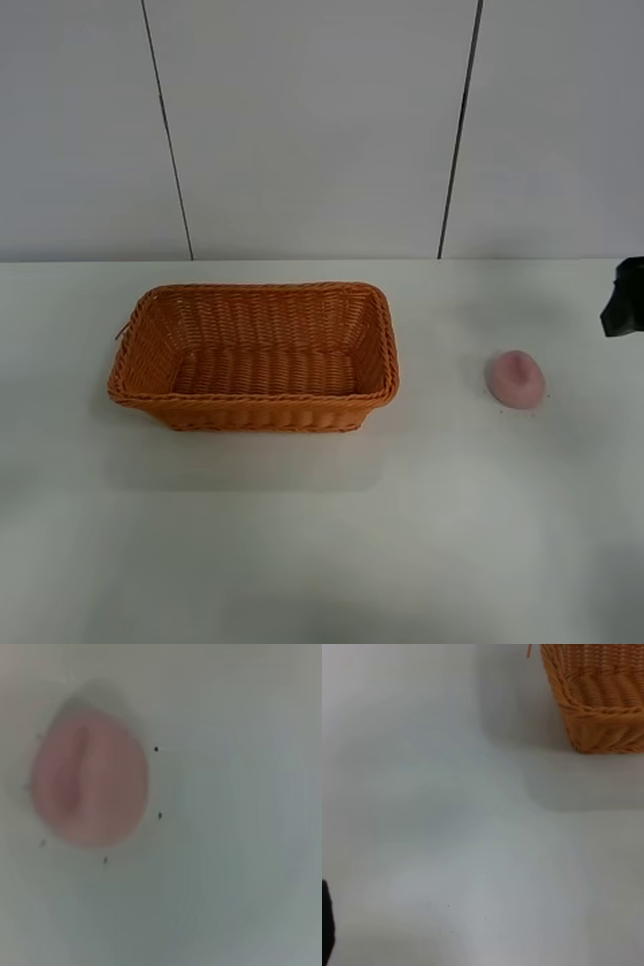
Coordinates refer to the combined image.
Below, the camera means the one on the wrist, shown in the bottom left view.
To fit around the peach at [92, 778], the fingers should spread 67 millimeters.
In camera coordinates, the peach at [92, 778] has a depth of 321 millimeters.
